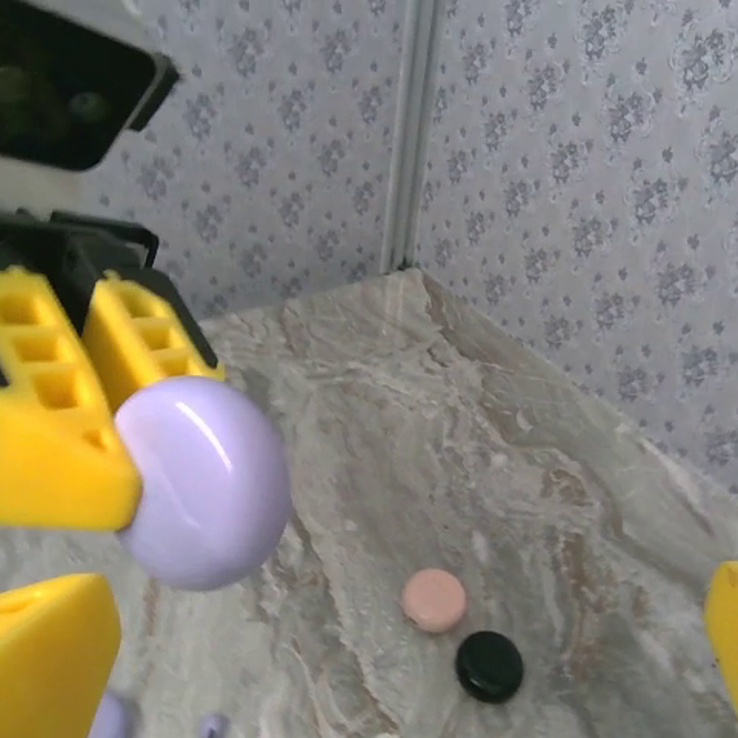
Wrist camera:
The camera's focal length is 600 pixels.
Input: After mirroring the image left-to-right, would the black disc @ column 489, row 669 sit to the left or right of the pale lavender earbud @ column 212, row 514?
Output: left
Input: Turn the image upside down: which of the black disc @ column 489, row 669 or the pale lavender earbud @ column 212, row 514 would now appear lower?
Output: the pale lavender earbud
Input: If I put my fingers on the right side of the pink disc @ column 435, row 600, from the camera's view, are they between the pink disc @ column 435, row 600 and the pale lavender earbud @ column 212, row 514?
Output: no
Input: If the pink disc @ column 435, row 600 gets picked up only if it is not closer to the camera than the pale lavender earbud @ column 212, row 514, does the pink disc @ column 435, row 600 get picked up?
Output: yes
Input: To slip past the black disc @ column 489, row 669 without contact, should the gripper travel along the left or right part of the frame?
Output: left
